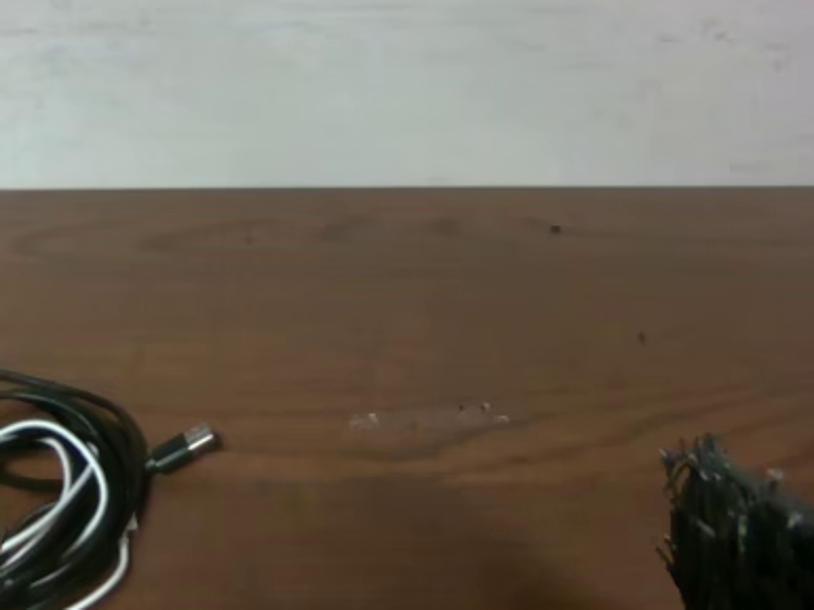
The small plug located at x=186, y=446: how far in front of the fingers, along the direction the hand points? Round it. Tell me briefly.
Roughly 19 cm.

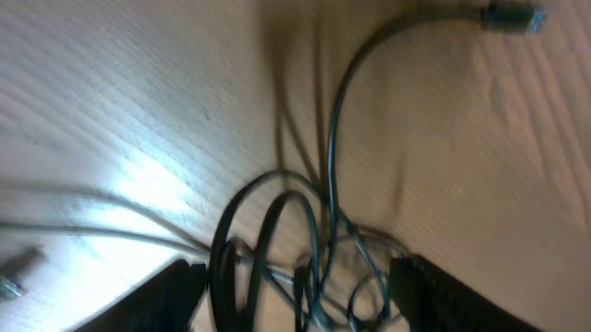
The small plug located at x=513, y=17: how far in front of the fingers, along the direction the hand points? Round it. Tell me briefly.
Roughly 13 cm.

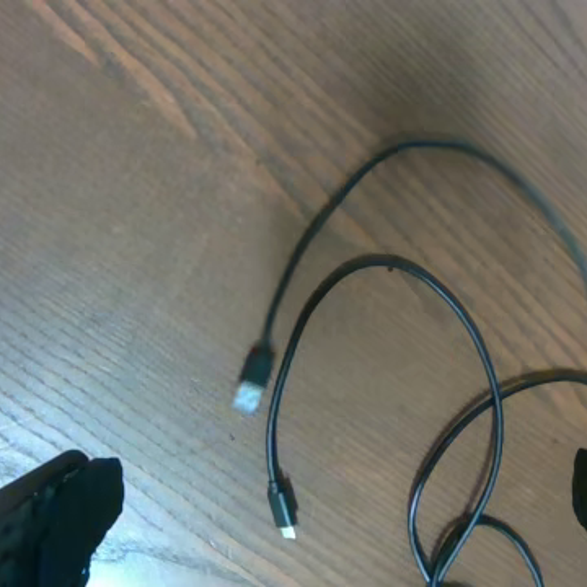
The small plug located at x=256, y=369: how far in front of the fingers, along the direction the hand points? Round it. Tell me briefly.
Roughly 17 cm.

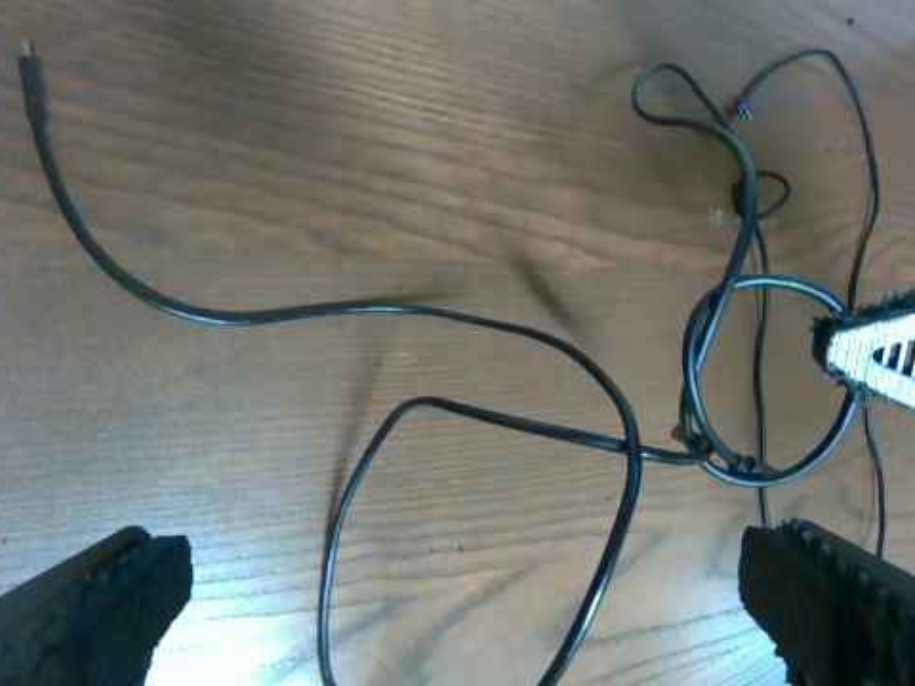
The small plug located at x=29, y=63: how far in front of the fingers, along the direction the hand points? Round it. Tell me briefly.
Roughly 21 cm.

